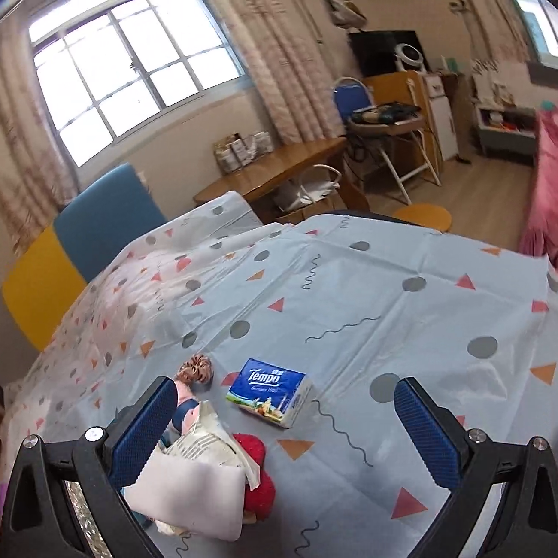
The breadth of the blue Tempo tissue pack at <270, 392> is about 0.05 m.
